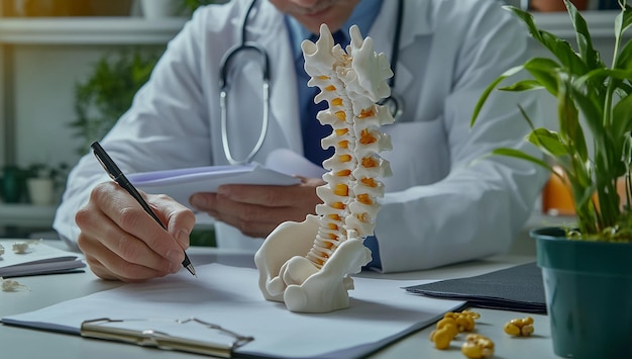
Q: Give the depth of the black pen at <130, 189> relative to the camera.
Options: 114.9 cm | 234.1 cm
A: 114.9 cm
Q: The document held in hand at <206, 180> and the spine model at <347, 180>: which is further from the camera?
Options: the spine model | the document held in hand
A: the document held in hand
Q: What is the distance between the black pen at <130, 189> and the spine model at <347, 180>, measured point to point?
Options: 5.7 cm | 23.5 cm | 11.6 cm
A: 23.5 cm
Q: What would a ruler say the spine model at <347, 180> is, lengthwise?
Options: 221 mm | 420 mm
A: 221 mm
